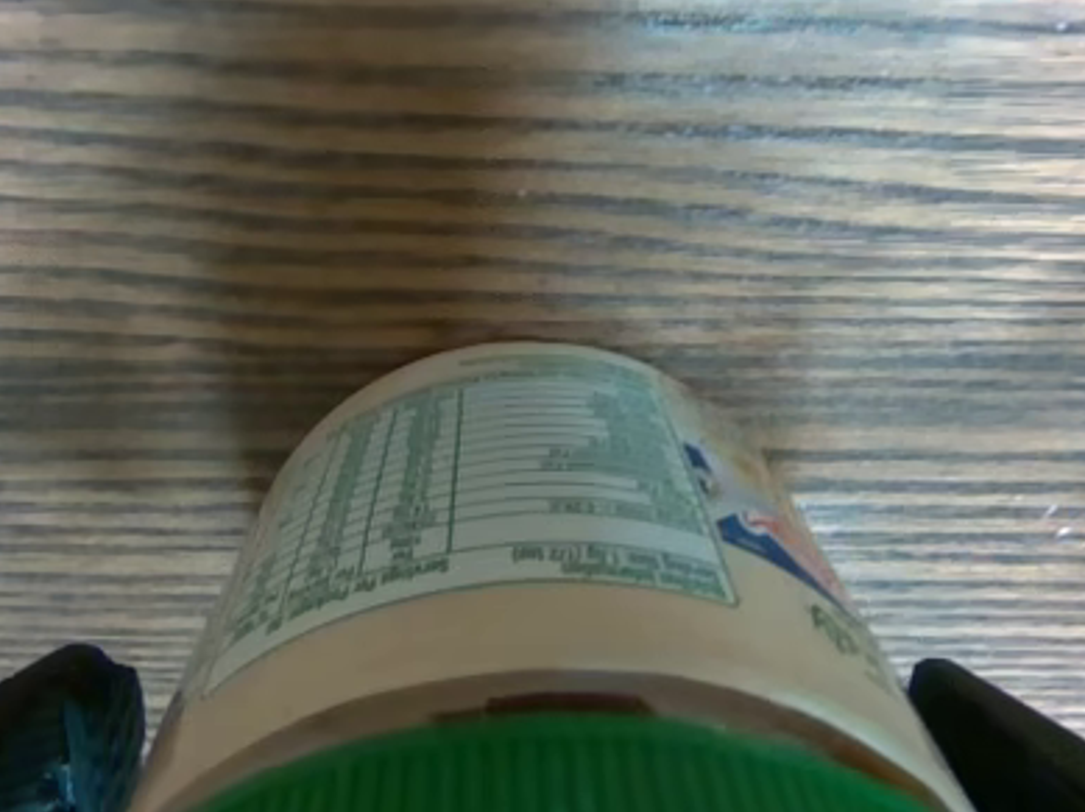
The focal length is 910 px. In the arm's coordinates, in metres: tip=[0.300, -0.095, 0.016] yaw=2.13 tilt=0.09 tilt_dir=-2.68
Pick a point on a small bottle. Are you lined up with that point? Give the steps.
Small bottle: at (506, 545)
Where the gripper would land: (499, 566)
Gap right in the picture ≈ 0.001 m
Gap up in the picture ≈ 0.029 m
Picture right, in the arm's axes = (cos(yaw), sin(yaw)) = (cos(2.13), sin(2.13)) = (-0.531, 0.848)
Picture up, in the arm's axes = (-sin(yaw), cos(yaw)) = (-0.848, -0.531)
Move = gap right × picture right + gap up × picture up = 0.001 × (-0.531, 0.848) + 0.029 × (-0.848, -0.531) = (-0.025, -0.015) m
Goal = tip + move = (0.300, -0.095) + (-0.025, -0.015) = (0.275, -0.110) m
Length of the move = √((-0.025)² + (-0.015)²) = 0.029 m
Lined up (within 0.02 m)? 0.029 ≥ 0.02, so no
